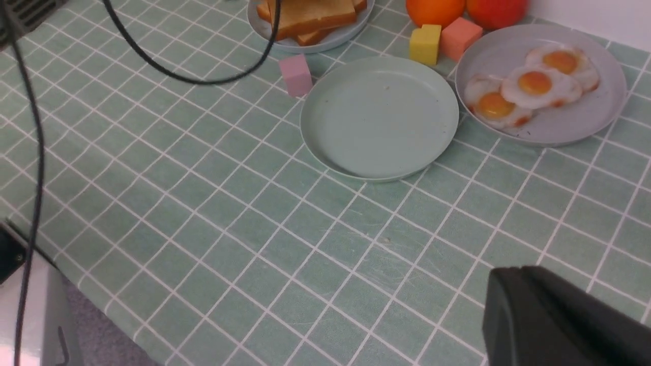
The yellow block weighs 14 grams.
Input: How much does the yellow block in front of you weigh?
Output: The yellow block weighs 14 grams.
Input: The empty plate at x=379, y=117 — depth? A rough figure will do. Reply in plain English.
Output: Its depth is about 56 centimetres.
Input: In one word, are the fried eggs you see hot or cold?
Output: Unknown
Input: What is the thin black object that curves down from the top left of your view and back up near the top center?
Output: It looks like a black cable.
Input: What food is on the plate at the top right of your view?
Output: Fried eggs
